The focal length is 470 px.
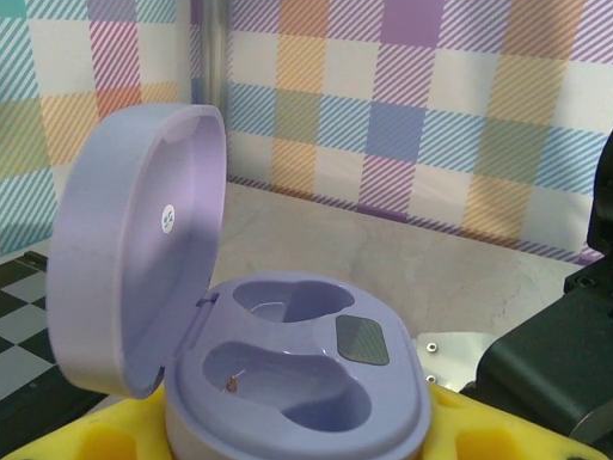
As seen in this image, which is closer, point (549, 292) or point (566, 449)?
point (566, 449)

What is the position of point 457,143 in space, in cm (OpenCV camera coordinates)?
(23.2, -13.3, 73.0)

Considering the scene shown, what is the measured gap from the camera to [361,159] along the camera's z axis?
0.803m

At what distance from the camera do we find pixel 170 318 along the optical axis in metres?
0.085

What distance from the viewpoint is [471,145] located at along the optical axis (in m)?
0.722

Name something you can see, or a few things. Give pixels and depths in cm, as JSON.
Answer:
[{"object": "lilac charging case", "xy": [301, 405], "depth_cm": 7.0}]

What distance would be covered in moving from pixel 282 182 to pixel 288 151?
0.200 feet

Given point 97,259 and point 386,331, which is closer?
point 97,259

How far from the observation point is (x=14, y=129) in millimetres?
540

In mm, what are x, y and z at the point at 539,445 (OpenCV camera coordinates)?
(32, 29, 64)

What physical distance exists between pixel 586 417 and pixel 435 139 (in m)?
0.653

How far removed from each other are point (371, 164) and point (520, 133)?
0.762 feet

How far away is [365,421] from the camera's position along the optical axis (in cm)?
6.2

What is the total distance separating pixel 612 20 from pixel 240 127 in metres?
0.587

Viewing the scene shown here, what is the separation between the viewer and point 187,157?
0.091 meters

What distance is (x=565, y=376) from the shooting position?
0.141 meters

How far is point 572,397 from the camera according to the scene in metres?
0.135

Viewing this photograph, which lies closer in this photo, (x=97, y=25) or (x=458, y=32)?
(x=97, y=25)
